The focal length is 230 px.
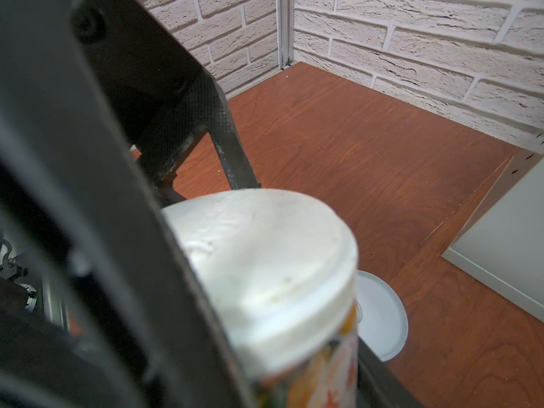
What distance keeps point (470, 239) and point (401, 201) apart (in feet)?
0.341

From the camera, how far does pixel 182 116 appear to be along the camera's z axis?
9.4 centimetres

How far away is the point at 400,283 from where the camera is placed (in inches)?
11.81

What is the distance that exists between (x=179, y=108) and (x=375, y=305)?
0.230 meters

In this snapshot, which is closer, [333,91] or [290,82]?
[333,91]

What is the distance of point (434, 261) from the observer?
0.314 m

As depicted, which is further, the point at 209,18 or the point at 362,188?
the point at 209,18

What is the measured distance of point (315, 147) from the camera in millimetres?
455

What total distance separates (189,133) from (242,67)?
2.183 ft

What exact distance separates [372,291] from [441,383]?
10.7 cm

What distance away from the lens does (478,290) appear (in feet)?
0.957

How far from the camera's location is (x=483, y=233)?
0.262 m

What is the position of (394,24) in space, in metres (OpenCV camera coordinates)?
(0.243, -0.340, 0.482)

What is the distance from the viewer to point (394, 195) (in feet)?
1.237

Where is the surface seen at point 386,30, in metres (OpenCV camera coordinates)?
(0.236, -0.341, 0.497)

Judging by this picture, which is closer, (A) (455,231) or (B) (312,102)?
(A) (455,231)

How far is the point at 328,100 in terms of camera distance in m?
0.545
